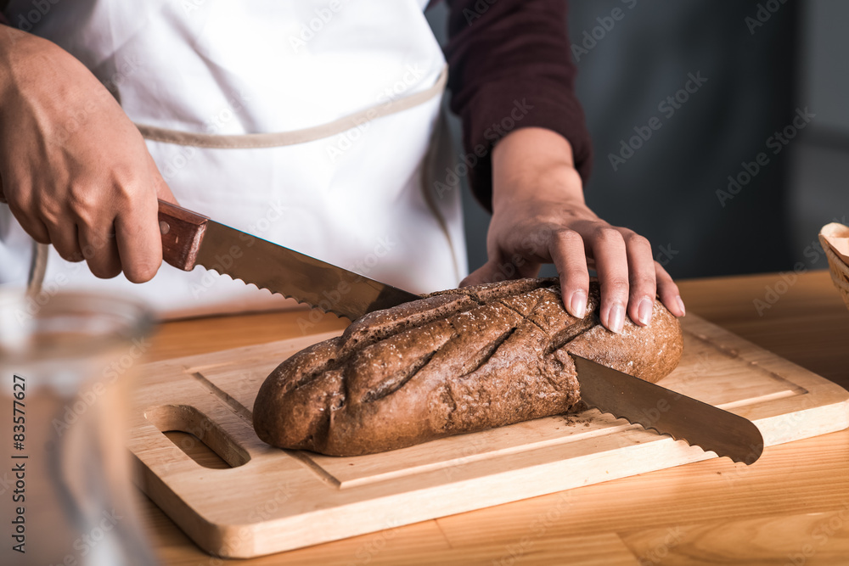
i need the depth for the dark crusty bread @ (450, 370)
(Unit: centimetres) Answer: 44.0 centimetres
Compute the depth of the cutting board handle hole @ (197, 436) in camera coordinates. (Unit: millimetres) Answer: 469 millimetres
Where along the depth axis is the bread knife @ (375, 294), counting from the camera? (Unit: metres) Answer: 0.484 metres
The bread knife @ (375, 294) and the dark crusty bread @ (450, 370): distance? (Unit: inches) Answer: 2.4 inches
